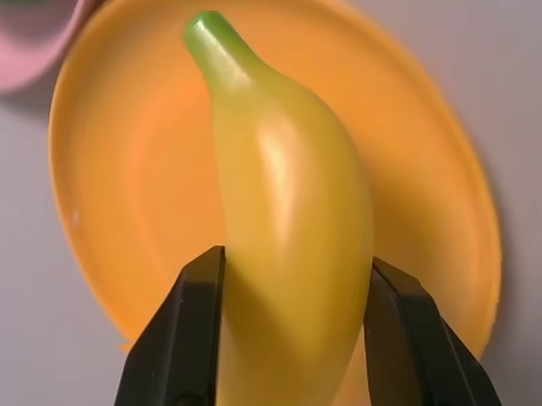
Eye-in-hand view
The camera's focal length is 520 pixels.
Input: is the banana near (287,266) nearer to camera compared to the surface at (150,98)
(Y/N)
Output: Y
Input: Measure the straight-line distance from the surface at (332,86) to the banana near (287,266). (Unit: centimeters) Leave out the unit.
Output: 8.8
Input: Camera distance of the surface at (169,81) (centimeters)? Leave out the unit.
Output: 20.7
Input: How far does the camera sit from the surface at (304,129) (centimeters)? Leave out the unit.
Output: 10.5
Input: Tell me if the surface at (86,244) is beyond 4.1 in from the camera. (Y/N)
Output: Y
